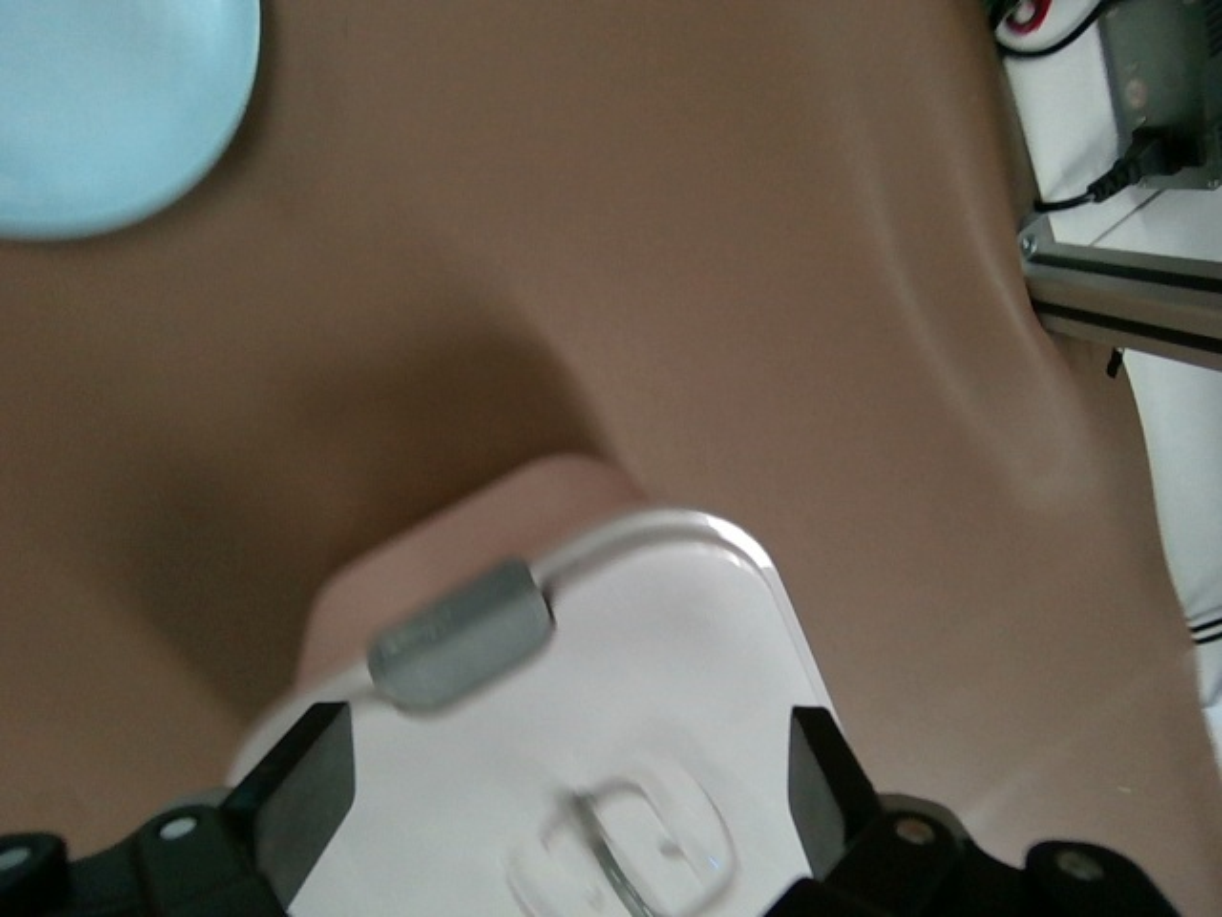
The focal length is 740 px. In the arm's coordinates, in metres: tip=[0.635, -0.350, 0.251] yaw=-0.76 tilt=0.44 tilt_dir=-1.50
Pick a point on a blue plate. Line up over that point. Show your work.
Blue plate: at (125, 94)
Where the gripper would land: (434, 417)
Error right in the picture: about -0.107 m
Error up in the picture: about 0.151 m
Picture right, in the arm's axes = (cos(yaw), sin(yaw)) = (cos(-0.76), sin(-0.76)) = (0.725, -0.689)
Picture up, in the arm's axes = (-sin(yaw), cos(yaw)) = (0.689, 0.725)
Move = error right * picture right + error up * picture up = -0.107 * (0.725, -0.689) + 0.151 * (0.689, 0.725) = (0.026, 0.183) m
Target = tip + move = (0.635, -0.350) + (0.026, 0.183) = (0.661, -0.167) m
Length of the move = sqrt(0.026^2 + 0.183^2) = 0.185 m
Already lined up (within 0.02 m)? 0.185 >= 0.02, so no
